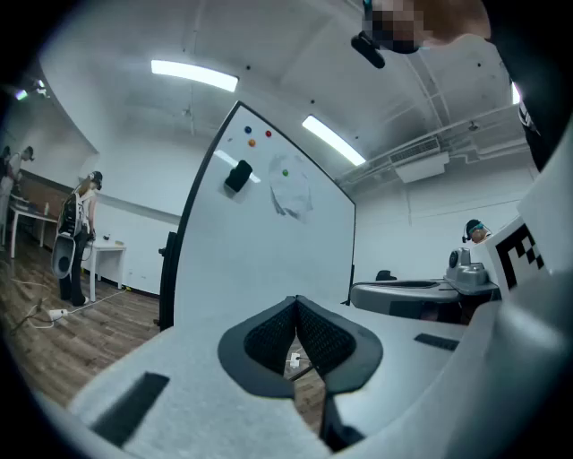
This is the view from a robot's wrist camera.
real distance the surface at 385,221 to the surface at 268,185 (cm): 288.1
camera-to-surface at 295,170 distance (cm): 62.1
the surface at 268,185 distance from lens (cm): 52.2
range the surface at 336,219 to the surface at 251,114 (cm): 78.6
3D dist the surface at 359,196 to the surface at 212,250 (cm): 355.5
